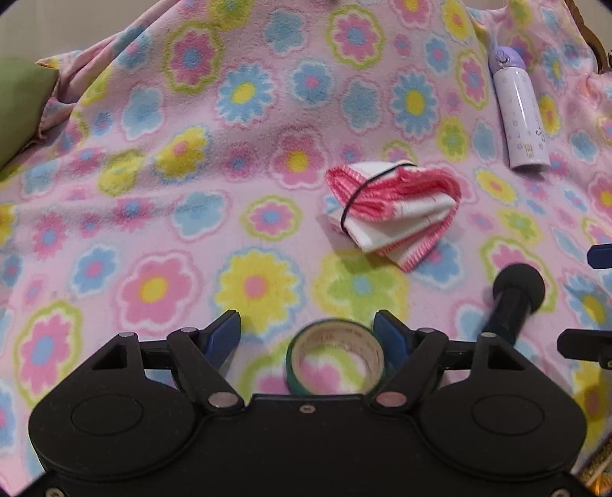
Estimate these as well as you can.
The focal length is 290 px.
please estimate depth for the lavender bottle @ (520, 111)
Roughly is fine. 11 inches.
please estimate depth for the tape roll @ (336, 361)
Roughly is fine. 5 inches.
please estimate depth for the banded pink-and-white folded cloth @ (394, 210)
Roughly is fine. 6 inches.
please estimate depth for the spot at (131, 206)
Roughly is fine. 8 inches.
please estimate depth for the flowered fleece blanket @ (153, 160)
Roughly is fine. 9 inches.
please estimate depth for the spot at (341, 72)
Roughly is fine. 10 inches.
